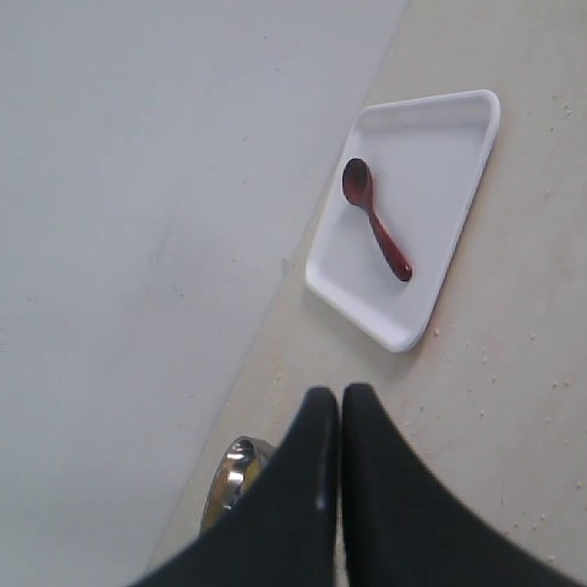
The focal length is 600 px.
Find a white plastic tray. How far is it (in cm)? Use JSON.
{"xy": [426, 147], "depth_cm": 50.4}
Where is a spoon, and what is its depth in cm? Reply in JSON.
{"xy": [357, 176], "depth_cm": 59.1}
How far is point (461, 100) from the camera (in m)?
0.462
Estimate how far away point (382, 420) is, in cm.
10.1
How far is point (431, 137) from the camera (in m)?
0.502
